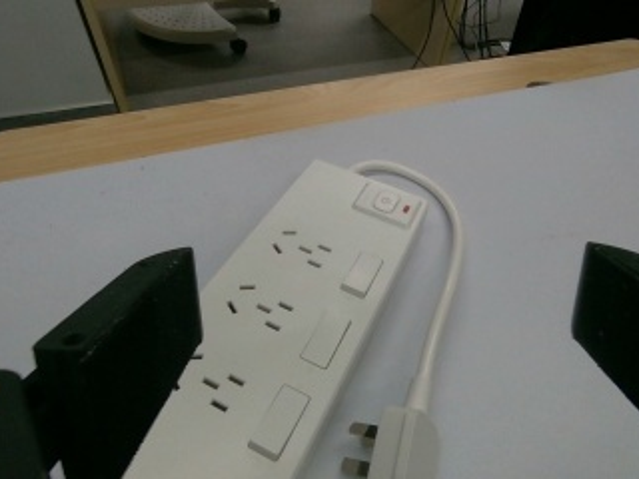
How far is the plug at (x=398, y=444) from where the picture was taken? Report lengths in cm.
About 17.1cm.
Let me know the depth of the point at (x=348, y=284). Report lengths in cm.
About 23.1cm.
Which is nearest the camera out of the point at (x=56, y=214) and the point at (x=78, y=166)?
The point at (x=56, y=214).
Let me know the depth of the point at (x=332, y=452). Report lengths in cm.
About 20.1cm.
